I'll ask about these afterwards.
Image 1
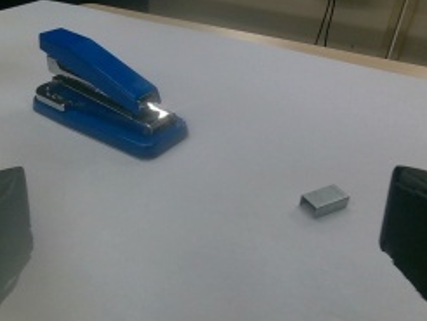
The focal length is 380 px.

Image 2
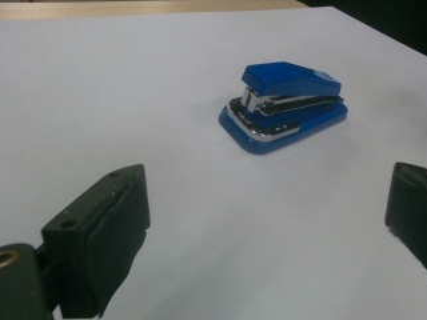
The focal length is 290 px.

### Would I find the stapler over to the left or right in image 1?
left

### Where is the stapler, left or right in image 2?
right

